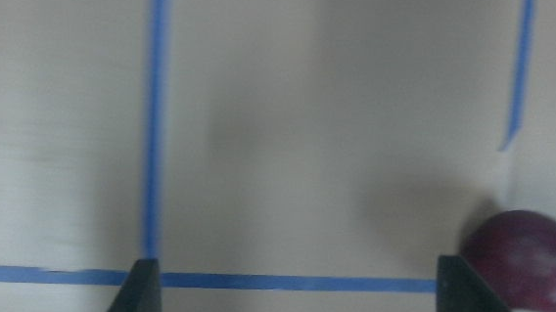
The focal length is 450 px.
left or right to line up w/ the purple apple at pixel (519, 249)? right
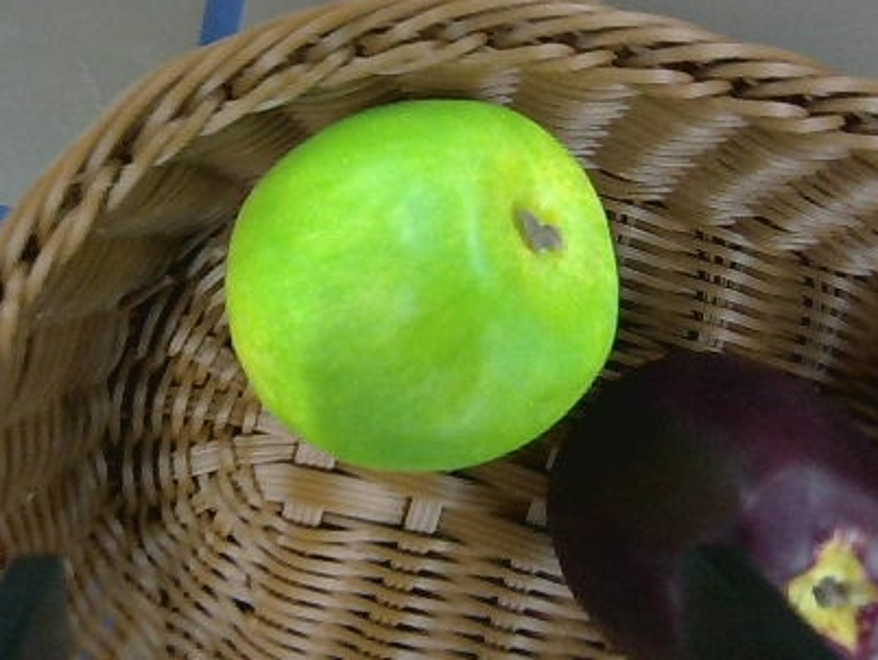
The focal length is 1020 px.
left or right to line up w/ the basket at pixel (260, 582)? left
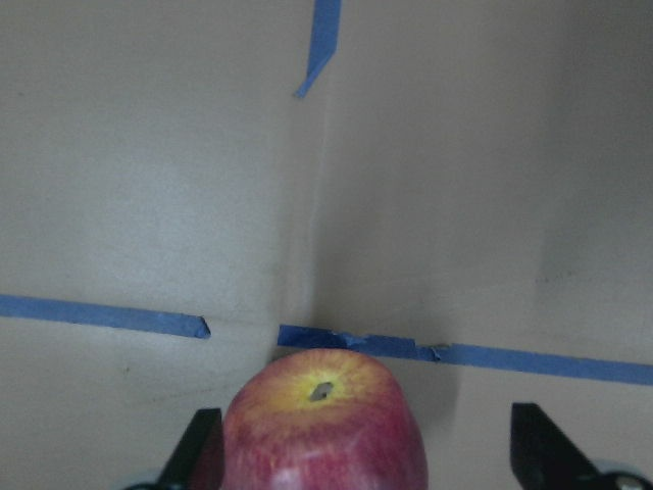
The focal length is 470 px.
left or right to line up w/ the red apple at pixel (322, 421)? left
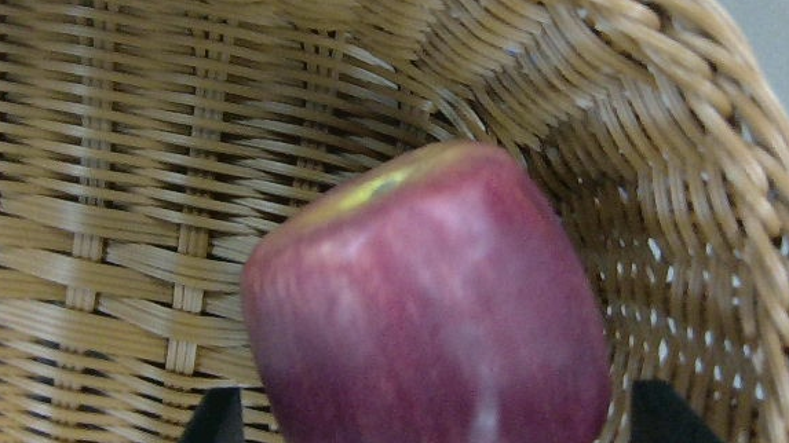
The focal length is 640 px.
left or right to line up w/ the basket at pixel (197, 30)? left
